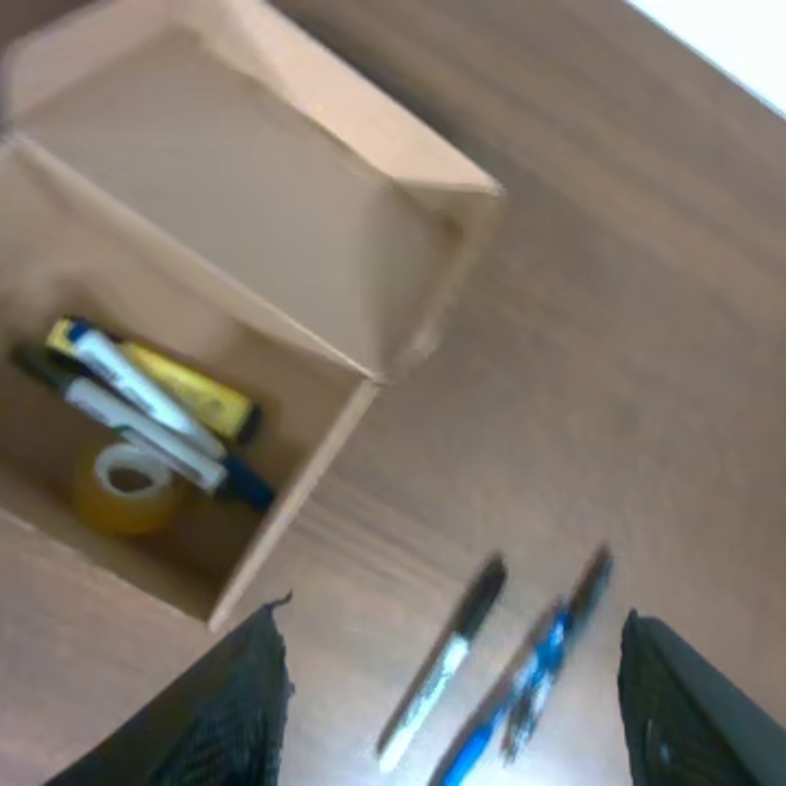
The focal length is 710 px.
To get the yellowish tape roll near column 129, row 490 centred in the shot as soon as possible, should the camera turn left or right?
left

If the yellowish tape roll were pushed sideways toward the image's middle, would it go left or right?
right

